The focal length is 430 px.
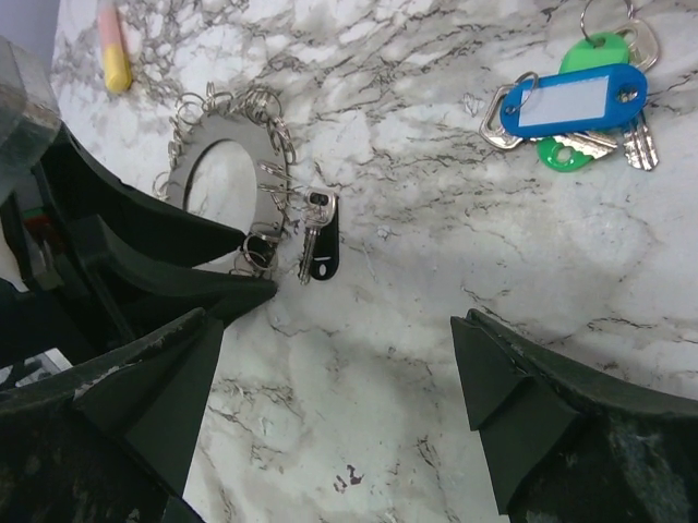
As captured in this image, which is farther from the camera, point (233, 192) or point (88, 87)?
point (88, 87)

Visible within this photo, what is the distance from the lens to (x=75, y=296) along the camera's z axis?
0.158m

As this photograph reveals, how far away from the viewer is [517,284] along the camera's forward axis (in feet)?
0.545

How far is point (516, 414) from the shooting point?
97 mm

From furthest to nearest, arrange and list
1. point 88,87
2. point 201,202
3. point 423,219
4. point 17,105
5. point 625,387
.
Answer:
point 88,87
point 201,202
point 423,219
point 17,105
point 625,387

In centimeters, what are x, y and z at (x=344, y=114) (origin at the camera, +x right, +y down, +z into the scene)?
(-0.4, -8.0, 22.8)

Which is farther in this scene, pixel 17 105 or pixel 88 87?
pixel 88 87

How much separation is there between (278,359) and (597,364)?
0.165 m

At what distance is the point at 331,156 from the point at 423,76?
0.063 meters

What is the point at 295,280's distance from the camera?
0.800 feet

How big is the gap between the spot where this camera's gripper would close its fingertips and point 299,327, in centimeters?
9.5

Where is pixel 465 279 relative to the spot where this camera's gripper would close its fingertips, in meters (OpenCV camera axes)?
(0.053, -0.013, 0.031)

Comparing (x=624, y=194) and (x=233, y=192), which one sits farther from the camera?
(x=233, y=192)

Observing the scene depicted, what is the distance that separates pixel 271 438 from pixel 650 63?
9.81 inches

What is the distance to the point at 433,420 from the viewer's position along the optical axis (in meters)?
0.185

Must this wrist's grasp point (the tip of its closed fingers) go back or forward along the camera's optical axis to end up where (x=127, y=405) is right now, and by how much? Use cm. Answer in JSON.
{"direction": "back", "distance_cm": 5.9}

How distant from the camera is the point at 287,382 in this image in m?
0.244

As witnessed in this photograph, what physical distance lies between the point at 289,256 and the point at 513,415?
0.560 ft

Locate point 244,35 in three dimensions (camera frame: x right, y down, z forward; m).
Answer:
(-0.073, -0.156, 0.289)

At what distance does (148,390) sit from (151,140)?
32.6 cm

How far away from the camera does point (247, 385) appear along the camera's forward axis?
10.46 inches

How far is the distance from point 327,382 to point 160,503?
4.92 inches

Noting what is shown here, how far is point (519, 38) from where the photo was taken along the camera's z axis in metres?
0.171

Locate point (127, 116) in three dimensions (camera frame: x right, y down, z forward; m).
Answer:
(-0.213, -0.140, 0.400)

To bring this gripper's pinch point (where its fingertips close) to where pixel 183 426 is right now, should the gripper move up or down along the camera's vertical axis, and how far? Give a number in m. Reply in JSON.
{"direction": "down", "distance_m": 0.026}

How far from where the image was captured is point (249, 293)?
0.764 ft

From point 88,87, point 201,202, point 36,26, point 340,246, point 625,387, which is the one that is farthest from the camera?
point 36,26
